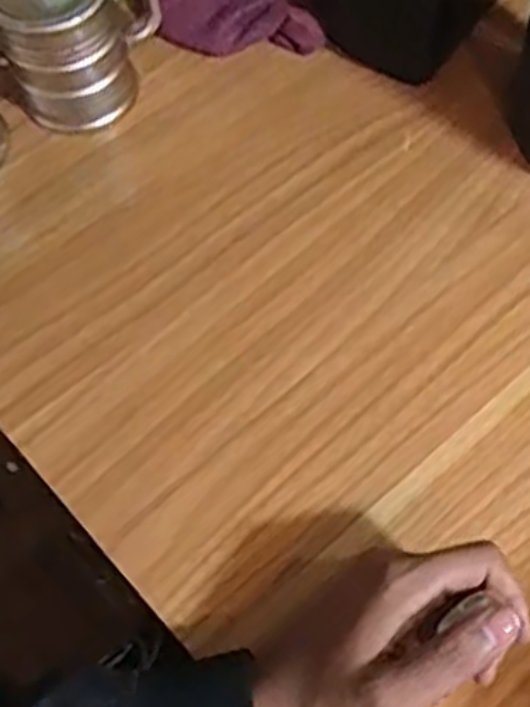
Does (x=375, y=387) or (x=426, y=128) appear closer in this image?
(x=375, y=387)

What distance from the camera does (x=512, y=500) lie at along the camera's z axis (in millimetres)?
483

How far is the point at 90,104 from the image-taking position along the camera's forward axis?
1.965 ft

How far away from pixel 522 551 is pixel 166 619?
0.185m

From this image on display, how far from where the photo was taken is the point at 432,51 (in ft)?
1.912

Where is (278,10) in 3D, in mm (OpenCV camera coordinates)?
(10, -225, 622)

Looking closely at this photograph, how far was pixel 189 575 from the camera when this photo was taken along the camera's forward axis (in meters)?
0.474

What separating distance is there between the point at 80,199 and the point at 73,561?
18.21 inches

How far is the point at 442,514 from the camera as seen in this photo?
481mm

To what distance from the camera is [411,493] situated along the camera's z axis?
1.602ft

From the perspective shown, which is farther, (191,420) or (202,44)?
(202,44)

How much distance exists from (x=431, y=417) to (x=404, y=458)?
0.029 meters

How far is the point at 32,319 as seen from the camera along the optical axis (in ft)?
1.792

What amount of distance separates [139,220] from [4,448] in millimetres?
340

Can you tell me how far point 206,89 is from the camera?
62.4cm

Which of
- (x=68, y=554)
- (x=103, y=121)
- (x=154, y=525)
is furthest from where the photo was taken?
(x=68, y=554)

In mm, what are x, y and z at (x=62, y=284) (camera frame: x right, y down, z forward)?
(-117, -40, 556)

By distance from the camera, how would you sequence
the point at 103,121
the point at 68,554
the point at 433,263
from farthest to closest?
the point at 68,554 → the point at 103,121 → the point at 433,263

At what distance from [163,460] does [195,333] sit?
0.080 metres

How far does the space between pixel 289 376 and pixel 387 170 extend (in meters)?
0.158

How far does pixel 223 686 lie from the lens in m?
0.410

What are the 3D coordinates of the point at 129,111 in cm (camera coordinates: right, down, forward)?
(-8.6, -15.6, 61.7)

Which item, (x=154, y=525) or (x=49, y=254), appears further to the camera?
(x=49, y=254)
